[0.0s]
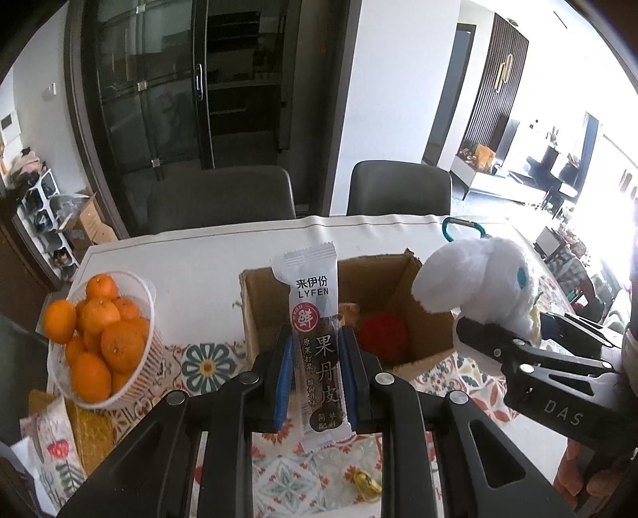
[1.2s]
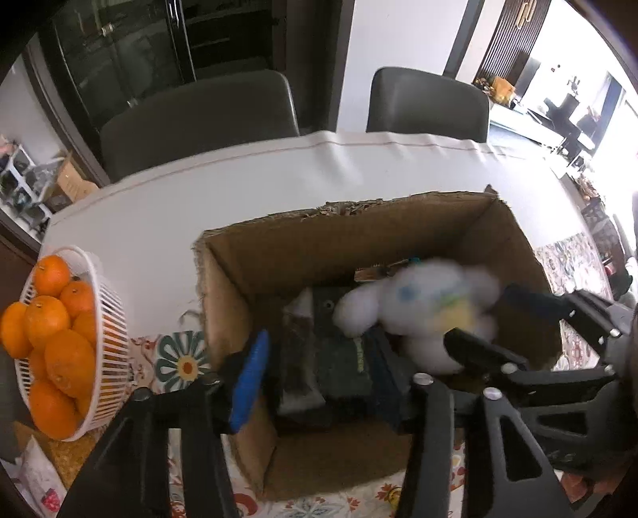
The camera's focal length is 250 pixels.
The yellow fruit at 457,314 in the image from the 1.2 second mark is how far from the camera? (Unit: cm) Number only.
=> 16.5
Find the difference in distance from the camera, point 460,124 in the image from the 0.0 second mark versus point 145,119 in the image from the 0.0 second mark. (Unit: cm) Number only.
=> 112.1
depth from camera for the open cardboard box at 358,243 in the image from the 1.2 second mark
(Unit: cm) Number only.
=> 17.9
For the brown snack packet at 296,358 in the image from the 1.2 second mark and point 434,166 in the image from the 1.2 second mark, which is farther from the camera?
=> point 434,166 in the image from the 1.2 second mark
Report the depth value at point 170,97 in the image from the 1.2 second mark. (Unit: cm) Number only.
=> 27.2
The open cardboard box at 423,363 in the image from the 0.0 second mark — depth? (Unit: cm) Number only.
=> 22.5
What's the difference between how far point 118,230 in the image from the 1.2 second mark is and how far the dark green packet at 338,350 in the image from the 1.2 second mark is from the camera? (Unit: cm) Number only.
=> 10.6
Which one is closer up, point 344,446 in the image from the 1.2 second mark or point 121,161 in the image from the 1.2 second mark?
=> point 344,446 in the image from the 1.2 second mark
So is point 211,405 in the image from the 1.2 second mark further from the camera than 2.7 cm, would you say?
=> Yes
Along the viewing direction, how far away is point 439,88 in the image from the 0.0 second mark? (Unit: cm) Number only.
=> 101.2
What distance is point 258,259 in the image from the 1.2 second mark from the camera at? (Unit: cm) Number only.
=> 16.4
